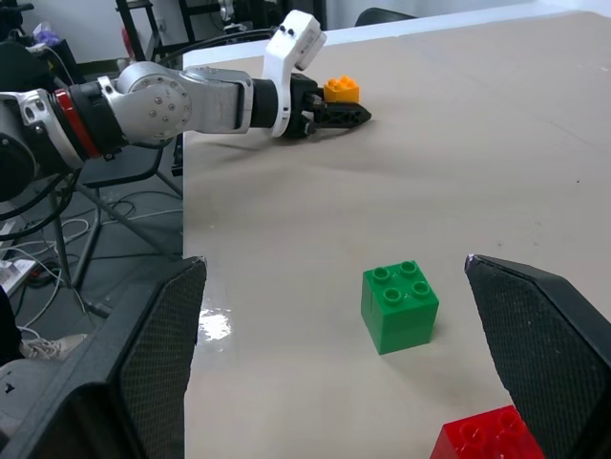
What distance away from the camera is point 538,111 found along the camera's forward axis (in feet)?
1.399

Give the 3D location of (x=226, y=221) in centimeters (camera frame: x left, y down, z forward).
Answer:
(6.2, -0.6, 31.2)

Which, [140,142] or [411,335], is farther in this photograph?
[140,142]

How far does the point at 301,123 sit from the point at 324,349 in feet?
0.838

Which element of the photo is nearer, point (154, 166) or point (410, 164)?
point (410, 164)

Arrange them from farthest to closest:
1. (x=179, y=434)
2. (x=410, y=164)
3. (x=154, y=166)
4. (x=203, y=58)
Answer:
1. (x=154, y=166)
2. (x=203, y=58)
3. (x=410, y=164)
4. (x=179, y=434)

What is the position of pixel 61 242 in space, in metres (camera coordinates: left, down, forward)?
(0.764, 0.044, 1.183)

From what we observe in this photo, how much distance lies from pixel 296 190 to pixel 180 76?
139mm

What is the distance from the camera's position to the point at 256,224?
30.5cm

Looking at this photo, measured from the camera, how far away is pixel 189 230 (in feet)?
1.002

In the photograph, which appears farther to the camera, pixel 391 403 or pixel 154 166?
pixel 154 166

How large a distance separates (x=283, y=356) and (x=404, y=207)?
0.160 meters

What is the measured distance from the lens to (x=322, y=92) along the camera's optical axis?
409mm

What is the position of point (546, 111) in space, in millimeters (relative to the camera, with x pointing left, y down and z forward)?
(-277, -133, 425)

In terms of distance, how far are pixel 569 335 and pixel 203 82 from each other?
32.9 cm

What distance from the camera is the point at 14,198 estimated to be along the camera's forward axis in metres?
0.288

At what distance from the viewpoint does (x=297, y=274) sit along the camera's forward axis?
0.845ft

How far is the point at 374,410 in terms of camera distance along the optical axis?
0.182 m

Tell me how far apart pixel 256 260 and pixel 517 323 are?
0.684 ft

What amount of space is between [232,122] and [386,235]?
18.6 centimetres

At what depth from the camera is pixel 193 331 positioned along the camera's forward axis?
8.8cm

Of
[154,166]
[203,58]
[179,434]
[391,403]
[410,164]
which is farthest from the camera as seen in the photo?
[154,166]

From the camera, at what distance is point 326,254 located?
10.64 inches
